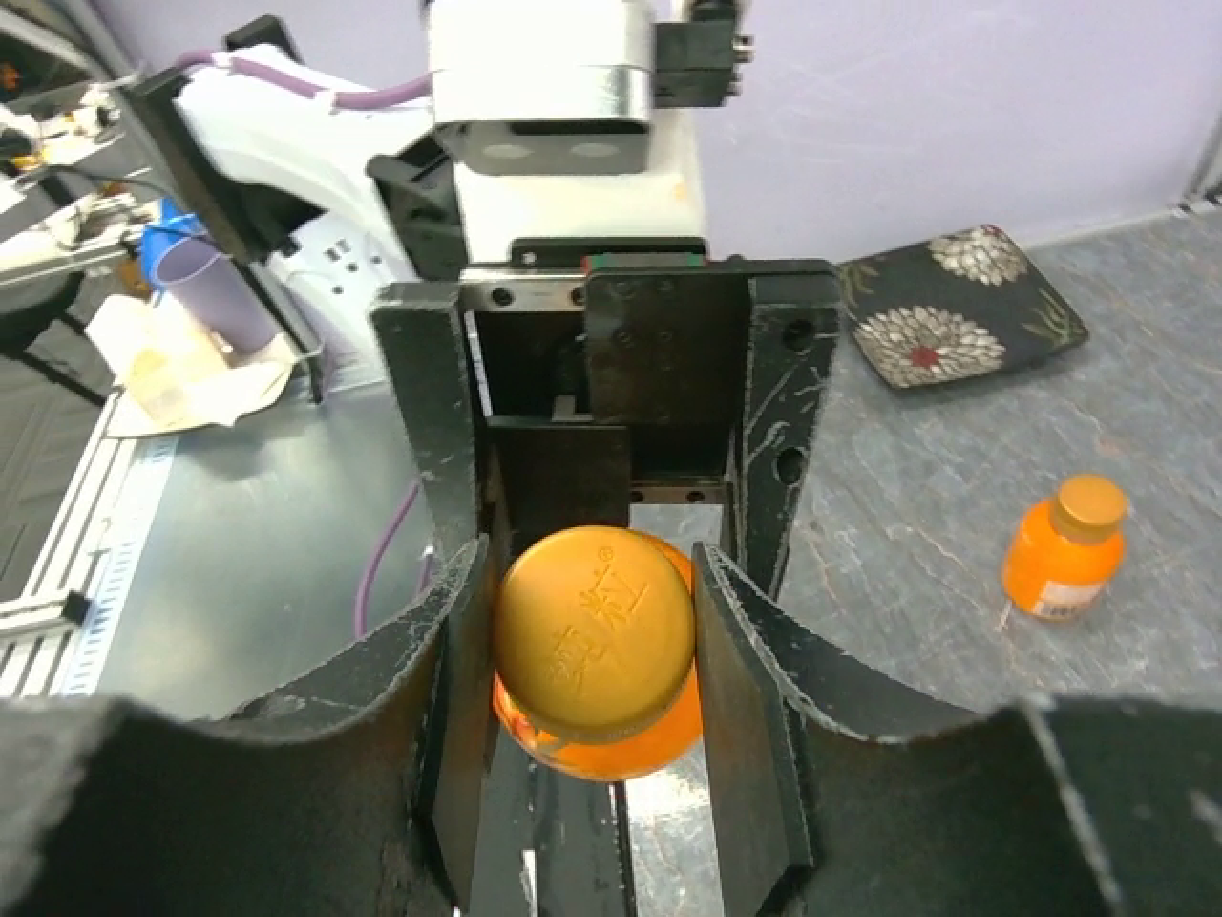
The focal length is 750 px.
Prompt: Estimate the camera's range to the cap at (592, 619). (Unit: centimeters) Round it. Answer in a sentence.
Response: The distance between the lens and the cap at (592, 619) is 14 centimeters.

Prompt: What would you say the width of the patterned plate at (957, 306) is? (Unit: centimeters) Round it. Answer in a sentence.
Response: From the image, the width of the patterned plate at (957, 306) is estimated at 19 centimeters.

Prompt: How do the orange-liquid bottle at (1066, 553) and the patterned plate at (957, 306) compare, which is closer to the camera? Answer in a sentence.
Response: Between the orange-liquid bottle at (1066, 553) and the patterned plate at (957, 306), the one closer to the camera is the orange-liquid bottle.

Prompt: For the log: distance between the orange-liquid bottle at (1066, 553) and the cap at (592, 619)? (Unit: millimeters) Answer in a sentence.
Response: The distance from the orange-liquid bottle at (1066, 553) to the cap at (592, 619) is 463 millimeters.

